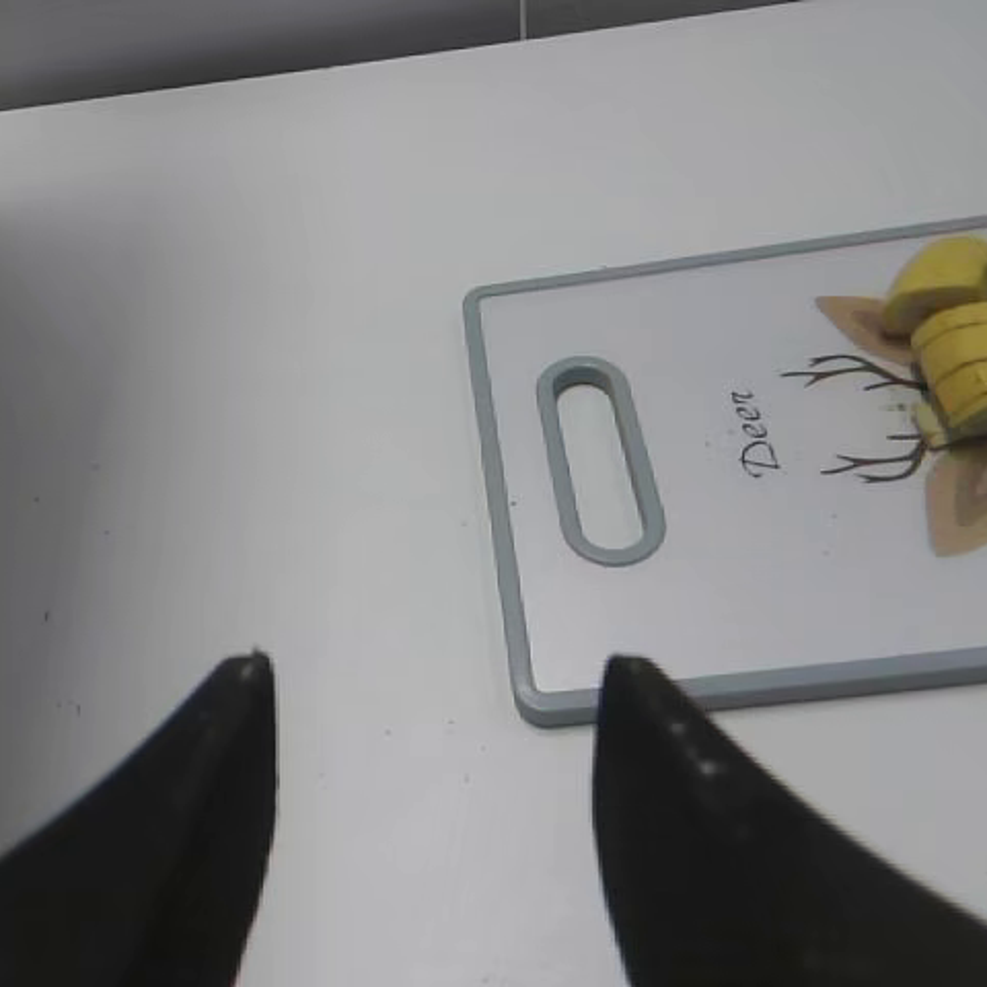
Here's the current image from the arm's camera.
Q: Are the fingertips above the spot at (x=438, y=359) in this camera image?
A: No.
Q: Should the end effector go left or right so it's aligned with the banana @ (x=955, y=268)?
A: Right.
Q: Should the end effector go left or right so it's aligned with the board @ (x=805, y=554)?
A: Right.
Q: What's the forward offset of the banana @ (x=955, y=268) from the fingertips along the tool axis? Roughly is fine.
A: 32 cm.
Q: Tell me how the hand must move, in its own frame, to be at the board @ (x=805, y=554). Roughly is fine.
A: 14 cm right, 9 cm down, 24 cm forward.
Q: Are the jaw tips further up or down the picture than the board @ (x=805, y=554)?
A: Down.
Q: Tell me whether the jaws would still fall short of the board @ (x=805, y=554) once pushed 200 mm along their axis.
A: Yes.
